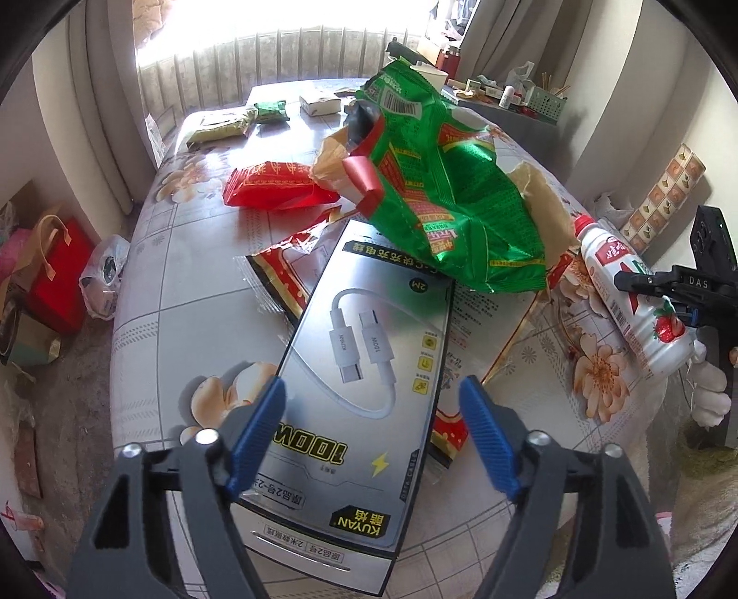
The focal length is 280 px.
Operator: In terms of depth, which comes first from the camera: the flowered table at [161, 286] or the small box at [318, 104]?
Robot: the flowered table
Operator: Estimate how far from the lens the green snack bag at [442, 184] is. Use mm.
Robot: approx. 188 mm
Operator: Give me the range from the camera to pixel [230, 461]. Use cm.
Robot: approx. 6.4 cm
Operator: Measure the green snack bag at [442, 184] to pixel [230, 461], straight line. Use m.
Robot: approx. 0.204 m
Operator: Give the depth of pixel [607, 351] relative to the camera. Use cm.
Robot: approx. 20.1 cm
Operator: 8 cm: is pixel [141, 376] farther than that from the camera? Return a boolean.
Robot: true
